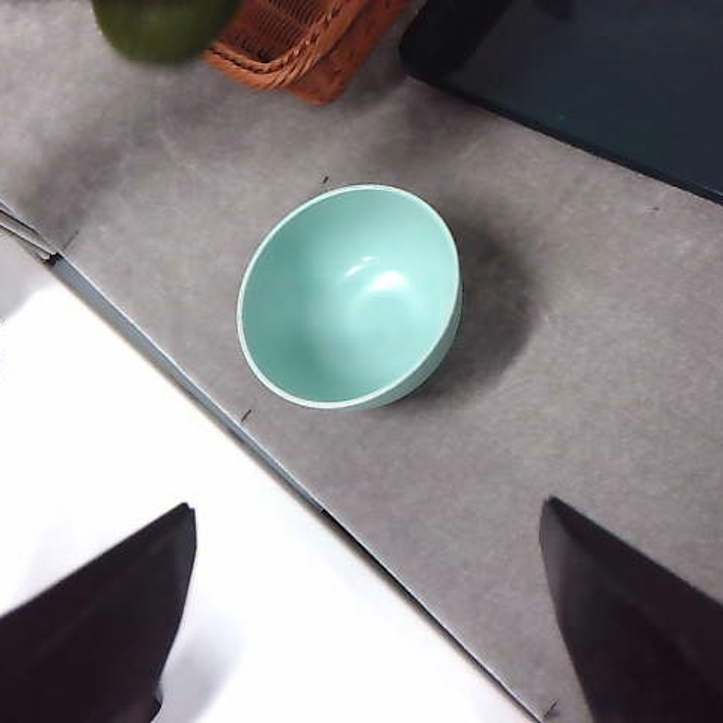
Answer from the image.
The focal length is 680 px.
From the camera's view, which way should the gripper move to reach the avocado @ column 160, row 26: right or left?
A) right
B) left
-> B
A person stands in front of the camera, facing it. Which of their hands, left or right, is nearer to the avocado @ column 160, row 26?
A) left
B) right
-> B
